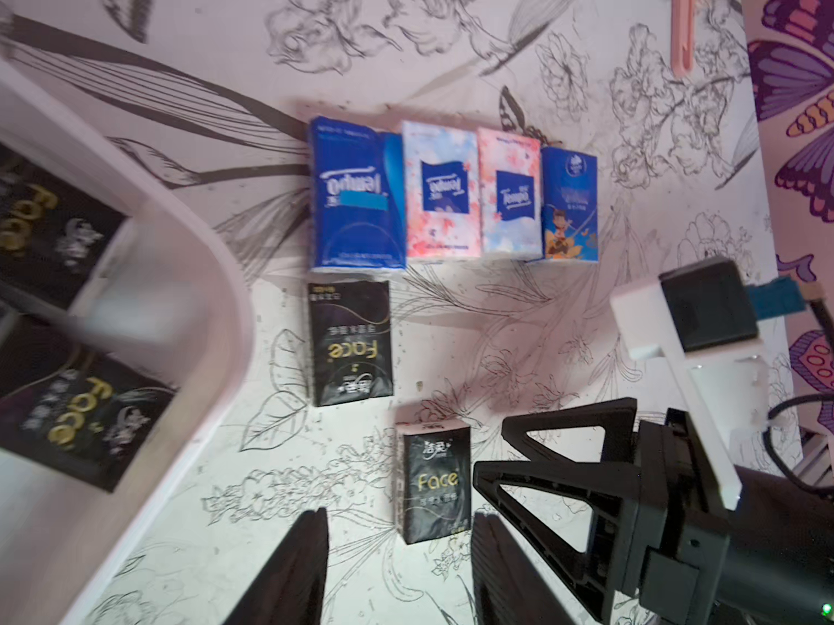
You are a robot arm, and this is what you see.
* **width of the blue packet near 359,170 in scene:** 0.050 meters
